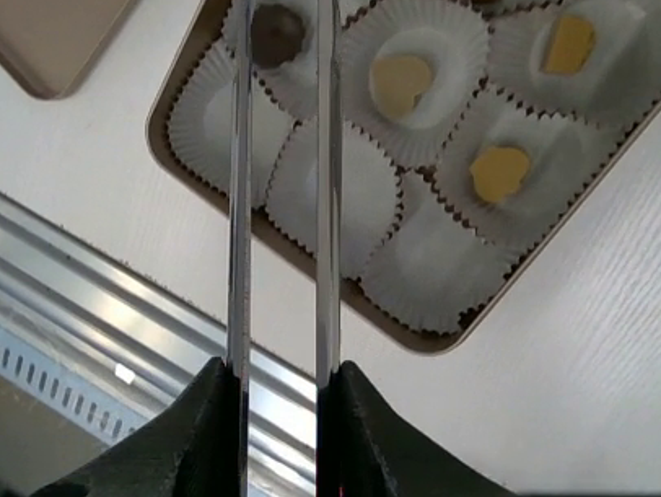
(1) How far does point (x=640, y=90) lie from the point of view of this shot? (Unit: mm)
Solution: 277
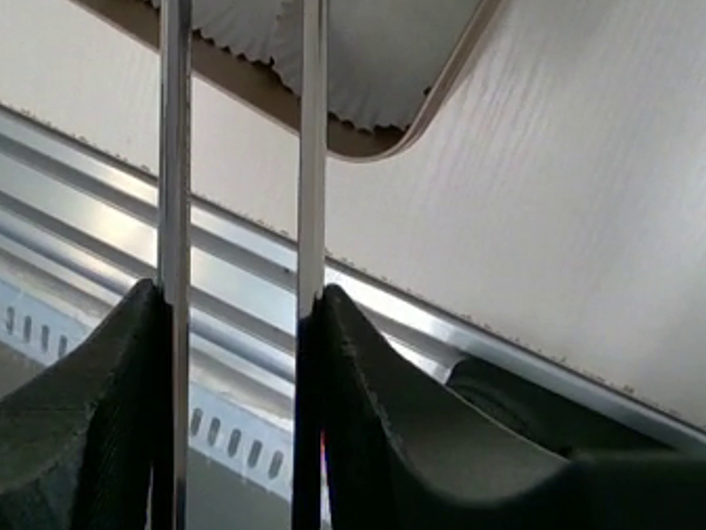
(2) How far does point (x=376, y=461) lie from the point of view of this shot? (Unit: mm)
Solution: 70
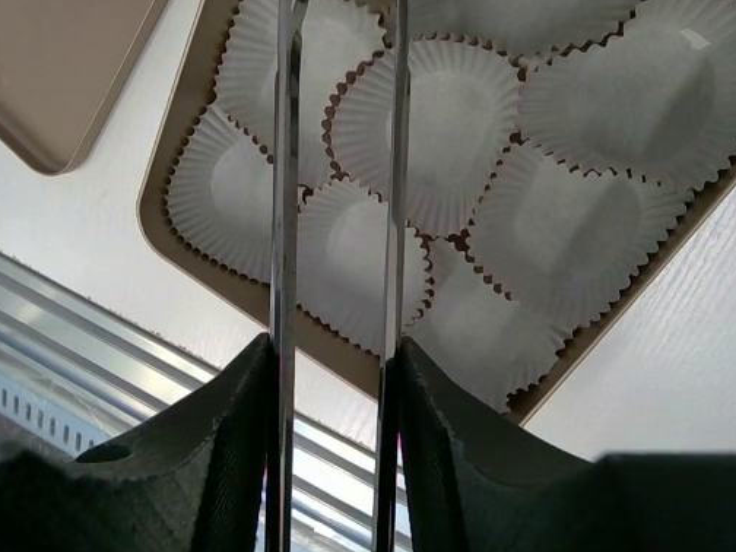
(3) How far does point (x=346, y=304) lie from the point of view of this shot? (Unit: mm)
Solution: 262
